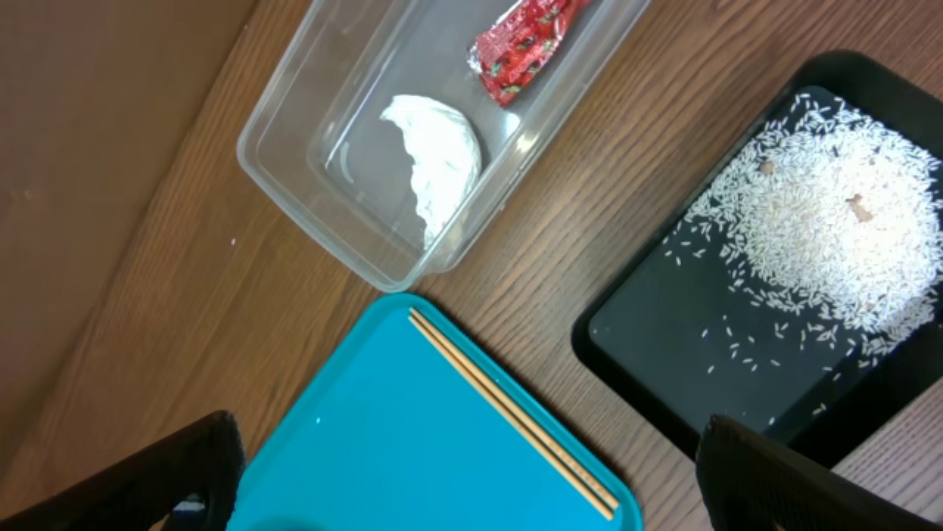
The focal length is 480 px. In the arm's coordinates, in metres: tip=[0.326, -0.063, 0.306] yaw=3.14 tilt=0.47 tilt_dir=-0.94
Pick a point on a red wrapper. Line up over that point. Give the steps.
Red wrapper: pixel (516, 46)
Spot straight below the gripper: (580, 286)
Offset right in the picture: about -0.050 m
Offset up in the picture: about 0.192 m
Picture right, in the arm's axes = (cos(yaw), sin(yaw)) = (cos(3.14), sin(3.14)) = (-1.000, 0.002)
Picture up, in the arm's axes = (-sin(yaw), cos(yaw)) = (-0.002, -1.000)
Move = offset right * picture right + offset up * picture up = -0.050 * (-1.000, 0.002) + 0.192 * (-0.002, -1.000) = (0.050, -0.192) m
New position = tip + move = (0.326, -0.063) + (0.050, -0.192) = (0.376, -0.255) m
Distance to move = sqrt(0.050^2 + (-0.192)^2) = 0.198 m
Lined up to begin with (within 0.02 m)? 0.198 >= 0.02, so no
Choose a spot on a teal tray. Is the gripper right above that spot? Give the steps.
Teal tray: pixel (391, 455)
Spot straight below the gripper: (580, 286)
Offset right in the picture: about -0.173 m
Offset up in the picture: about -0.168 m
Picture right, in the arm's axes = (cos(yaw), sin(yaw)) = (cos(3.14), sin(3.14)) = (-1.000, 0.002)
Picture up, in the arm's axes = (-sin(yaw), cos(yaw)) = (-0.002, -1.000)
Move = offset right * picture right + offset up * picture up = -0.173 * (-1.000, 0.002) + (-0.168) * (-0.002, -1.000) = (0.173, 0.168) m
New position = tip + move = (0.326, -0.063) + (0.173, 0.168) = (0.499, 0.105) m
Distance to move = sqrt(0.173^2 + 0.168^2) = 0.241 m
Lined up (within 0.02 m)? 0.241 >= 0.02, so no
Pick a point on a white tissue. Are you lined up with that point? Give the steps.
White tissue: pixel (439, 140)
Spot straight below the gripper: (580, 286)
Offset right in the picture: about -0.111 m
Offset up in the picture: about 0.119 m
Picture right, in the arm's axes = (cos(yaw), sin(yaw)) = (cos(3.14), sin(3.14)) = (-1.000, 0.002)
Picture up, in the arm's axes = (-sin(yaw), cos(yaw)) = (-0.002, -1.000)
Move = offset right * picture right + offset up * picture up = -0.111 * (-1.000, 0.002) + 0.119 * (-0.002, -1.000) = (0.111, -0.119) m
New position = tip + move = (0.326, -0.063) + (0.111, -0.119) = (0.437, -0.182) m
Distance to move = sqrt(0.111^2 + (-0.119)^2) = 0.163 m
Lined up (within 0.02 m)? 0.163 >= 0.02, so no
